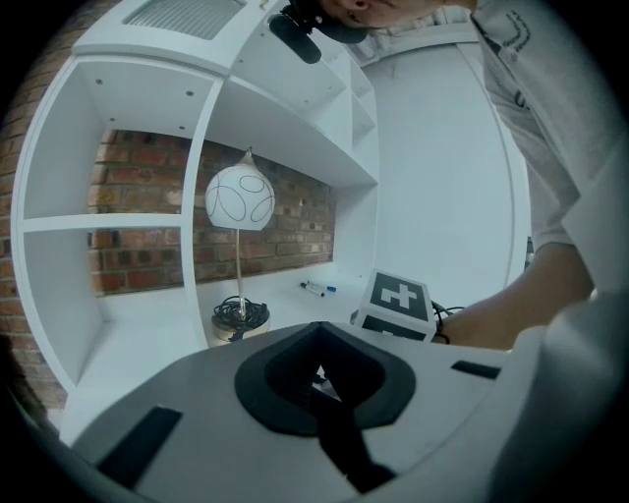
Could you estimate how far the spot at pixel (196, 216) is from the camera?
Approx. 0.387 m.
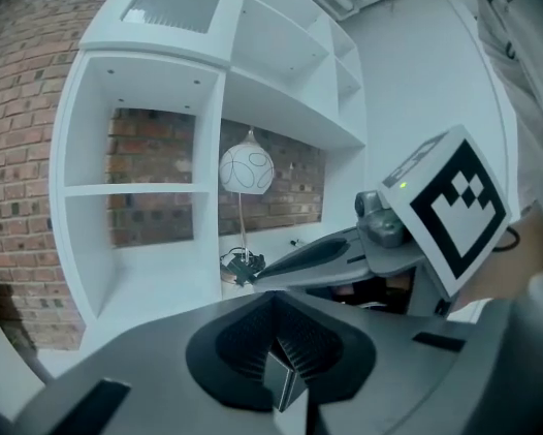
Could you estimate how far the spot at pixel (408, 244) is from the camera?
Approx. 0.070 m.
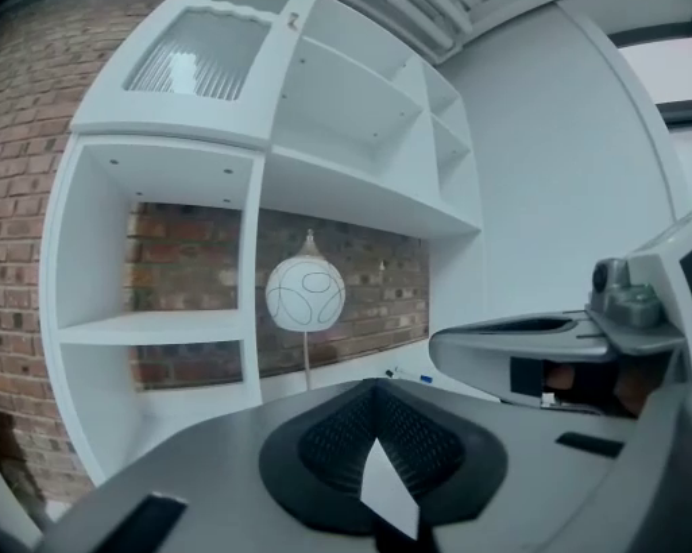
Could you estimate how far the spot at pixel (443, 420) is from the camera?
Approx. 0.060 m.
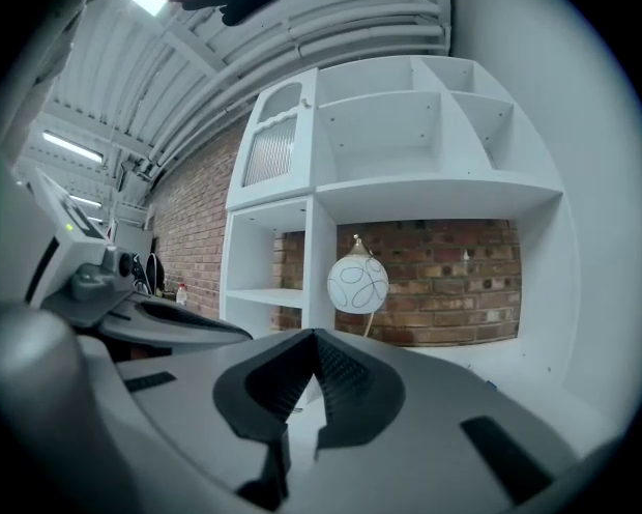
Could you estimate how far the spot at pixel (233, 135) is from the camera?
Approx. 1.084 m.
